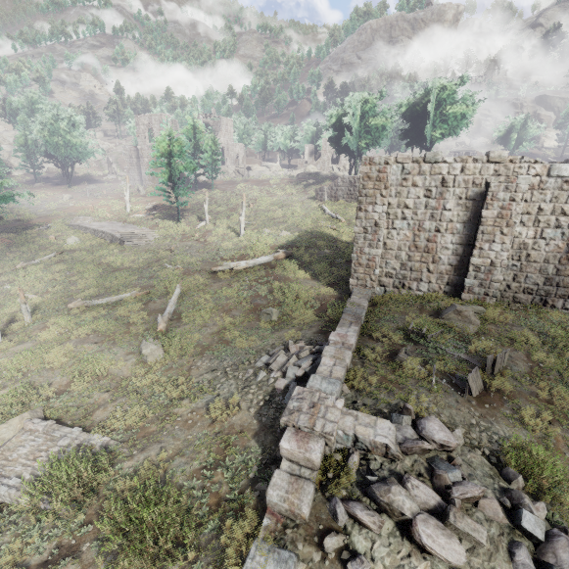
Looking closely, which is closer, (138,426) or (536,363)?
(138,426)

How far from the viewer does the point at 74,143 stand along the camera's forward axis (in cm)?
5629

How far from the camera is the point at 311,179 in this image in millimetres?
46590

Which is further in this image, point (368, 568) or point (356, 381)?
point (356, 381)

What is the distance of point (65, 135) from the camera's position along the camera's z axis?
56260 millimetres

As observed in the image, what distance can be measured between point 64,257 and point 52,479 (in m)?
25.7

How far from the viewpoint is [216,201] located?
42286mm

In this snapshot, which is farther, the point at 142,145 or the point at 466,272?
the point at 142,145

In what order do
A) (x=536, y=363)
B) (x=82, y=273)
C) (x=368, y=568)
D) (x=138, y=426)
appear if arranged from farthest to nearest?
(x=82, y=273) > (x=536, y=363) > (x=138, y=426) > (x=368, y=568)

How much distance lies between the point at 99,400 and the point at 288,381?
6.59m

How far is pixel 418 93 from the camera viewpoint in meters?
39.2

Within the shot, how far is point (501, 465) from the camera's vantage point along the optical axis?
23.9 feet

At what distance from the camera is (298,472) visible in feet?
21.7

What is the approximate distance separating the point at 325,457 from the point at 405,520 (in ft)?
6.29

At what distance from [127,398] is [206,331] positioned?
4.47m

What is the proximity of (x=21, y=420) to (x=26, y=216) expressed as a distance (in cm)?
4318

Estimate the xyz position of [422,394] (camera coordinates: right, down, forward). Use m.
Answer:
(3.90, 3.11, 8.79)

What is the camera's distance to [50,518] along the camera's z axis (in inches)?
254

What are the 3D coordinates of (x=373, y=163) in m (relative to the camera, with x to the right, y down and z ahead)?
(3.84, -5.22, 13.72)

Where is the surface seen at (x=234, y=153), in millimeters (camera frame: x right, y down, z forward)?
(-11972, -31241, 75708)

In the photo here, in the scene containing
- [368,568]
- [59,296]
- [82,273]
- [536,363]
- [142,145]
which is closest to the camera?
[368,568]

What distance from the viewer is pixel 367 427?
7083 mm

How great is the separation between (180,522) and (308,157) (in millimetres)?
77365
